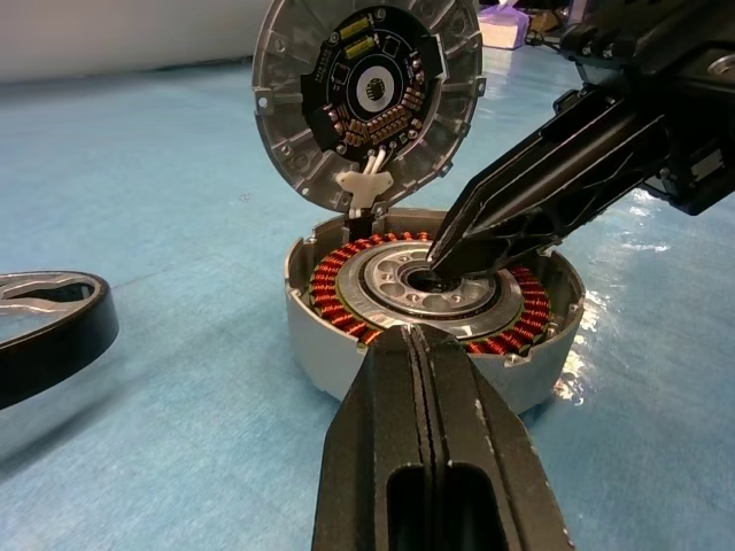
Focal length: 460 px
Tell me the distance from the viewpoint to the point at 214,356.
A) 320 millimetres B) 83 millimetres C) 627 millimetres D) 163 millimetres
D)
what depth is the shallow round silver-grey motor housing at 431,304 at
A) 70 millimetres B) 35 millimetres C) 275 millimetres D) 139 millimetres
D)
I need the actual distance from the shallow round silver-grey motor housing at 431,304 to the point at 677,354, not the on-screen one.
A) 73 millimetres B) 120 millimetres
B)
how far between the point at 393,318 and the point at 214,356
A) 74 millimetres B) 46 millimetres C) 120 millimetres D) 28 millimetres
A)
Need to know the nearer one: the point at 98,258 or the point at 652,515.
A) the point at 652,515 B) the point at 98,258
A)
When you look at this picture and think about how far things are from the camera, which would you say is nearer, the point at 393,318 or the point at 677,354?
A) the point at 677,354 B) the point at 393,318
B)
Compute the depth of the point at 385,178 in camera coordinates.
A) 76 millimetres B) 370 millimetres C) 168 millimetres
C)
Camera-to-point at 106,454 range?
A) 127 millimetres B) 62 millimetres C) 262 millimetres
A)
